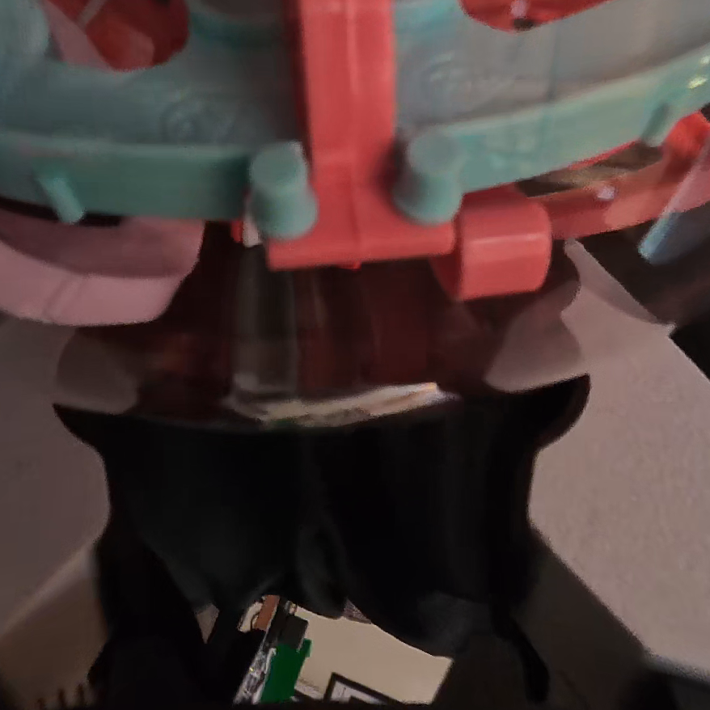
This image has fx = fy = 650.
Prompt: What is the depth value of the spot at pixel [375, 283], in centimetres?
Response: 6.7 cm

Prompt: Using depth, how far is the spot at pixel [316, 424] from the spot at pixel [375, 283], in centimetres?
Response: 2.8 cm

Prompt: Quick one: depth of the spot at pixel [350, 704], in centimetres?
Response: 5.6 cm

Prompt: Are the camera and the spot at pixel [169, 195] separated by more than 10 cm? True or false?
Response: false

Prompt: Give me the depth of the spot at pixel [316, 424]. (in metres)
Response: 0.088 m

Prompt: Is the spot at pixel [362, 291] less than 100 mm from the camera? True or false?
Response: true

